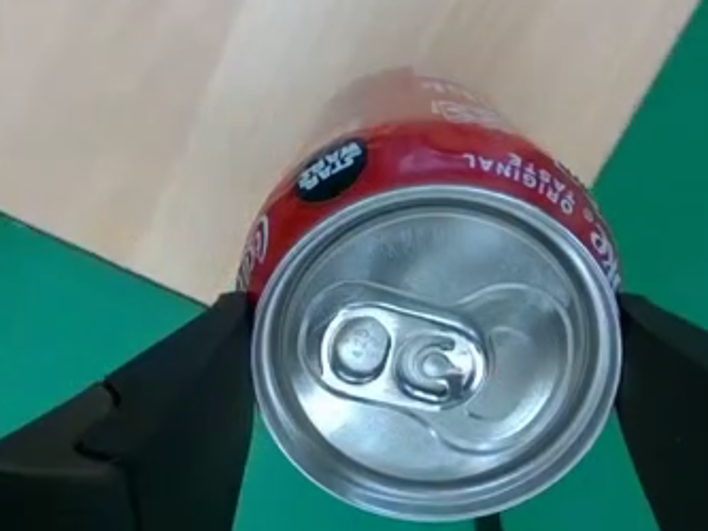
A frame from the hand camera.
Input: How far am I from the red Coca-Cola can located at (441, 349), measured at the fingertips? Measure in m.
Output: 0.006 meters
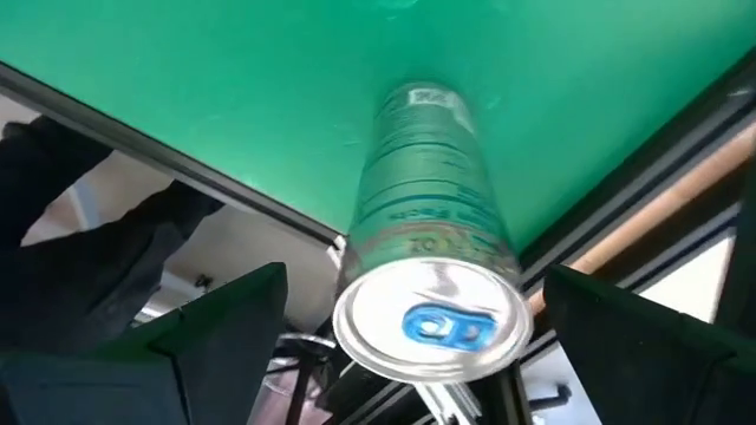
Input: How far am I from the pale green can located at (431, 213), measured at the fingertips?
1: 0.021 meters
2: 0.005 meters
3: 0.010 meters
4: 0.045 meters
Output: 1
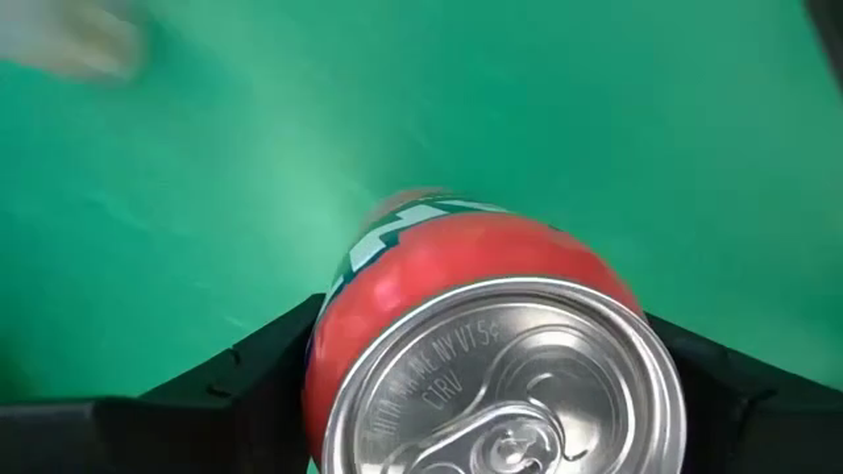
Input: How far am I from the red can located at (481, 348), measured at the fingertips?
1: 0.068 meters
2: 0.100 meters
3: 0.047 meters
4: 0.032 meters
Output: 3
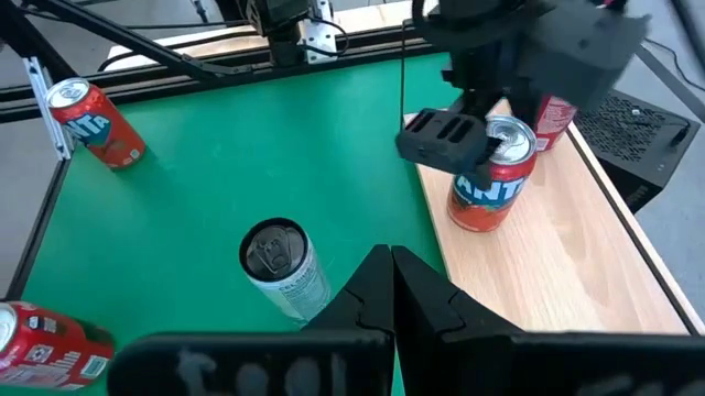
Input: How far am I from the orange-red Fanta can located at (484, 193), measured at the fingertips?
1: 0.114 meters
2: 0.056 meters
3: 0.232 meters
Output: 3
